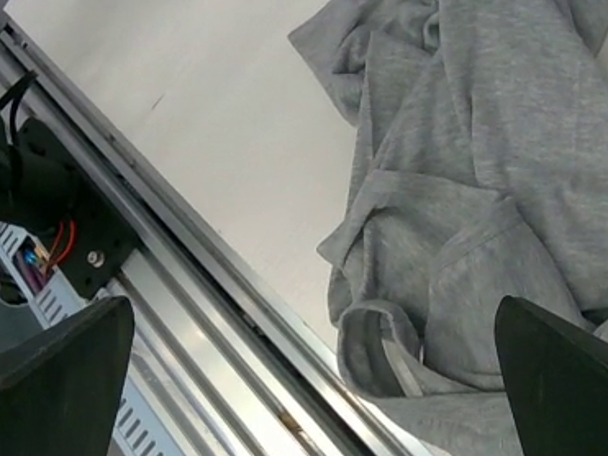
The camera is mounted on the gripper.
camera range to the spot at pixel x=395, y=59 ... 41.7 centimetres.
less depth (the spot at pixel x=176, y=230 vs the spot at pixel x=605, y=58) ... The spot at pixel x=605, y=58.
the spot at pixel x=294, y=220 distance to camera ... 45.6 centimetres.
camera depth of the spot at pixel x=405, y=427 ... 34.5 centimetres.
